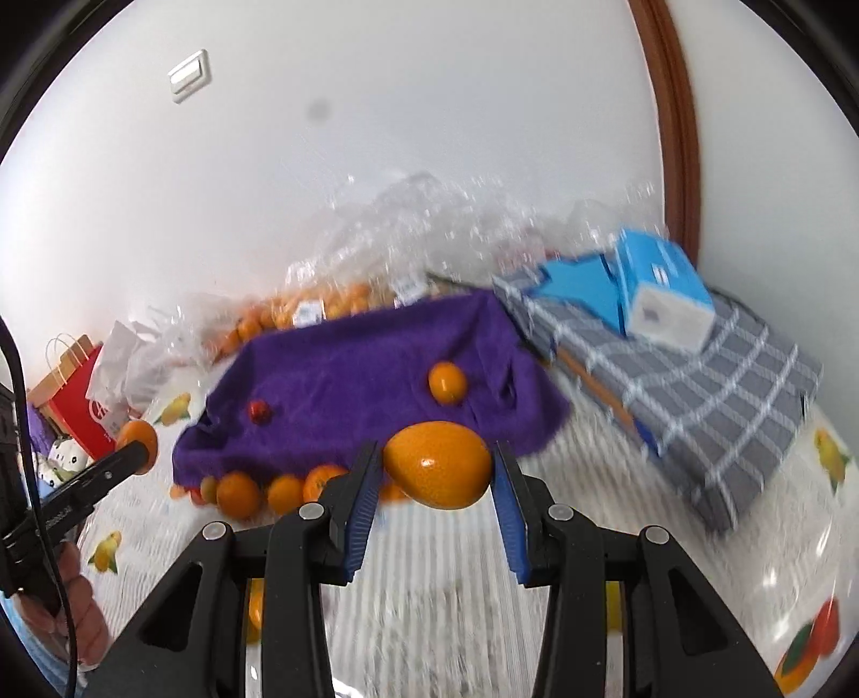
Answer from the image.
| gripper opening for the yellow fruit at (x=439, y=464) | 4 centimeters |
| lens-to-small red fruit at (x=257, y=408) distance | 30 centimeters |
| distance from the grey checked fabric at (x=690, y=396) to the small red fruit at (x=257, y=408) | 40 centimeters |
